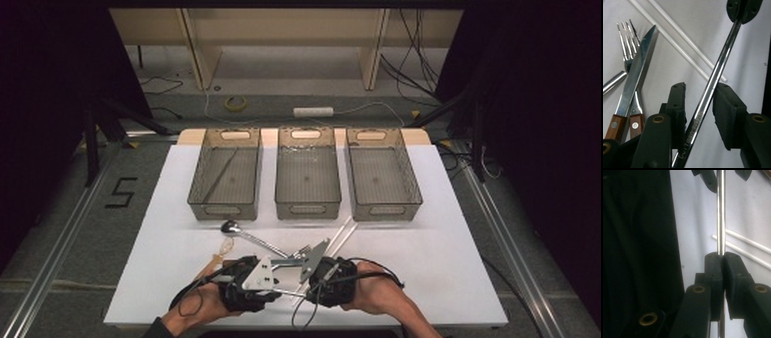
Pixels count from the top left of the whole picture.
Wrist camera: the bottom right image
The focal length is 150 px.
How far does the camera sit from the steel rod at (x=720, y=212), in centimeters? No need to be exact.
9
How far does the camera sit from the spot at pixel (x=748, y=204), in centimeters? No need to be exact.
16
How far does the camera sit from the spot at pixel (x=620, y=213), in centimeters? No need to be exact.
23
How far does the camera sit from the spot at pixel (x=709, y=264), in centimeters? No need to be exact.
9
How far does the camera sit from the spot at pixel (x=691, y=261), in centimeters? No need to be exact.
16
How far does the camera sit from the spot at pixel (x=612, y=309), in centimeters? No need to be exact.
20
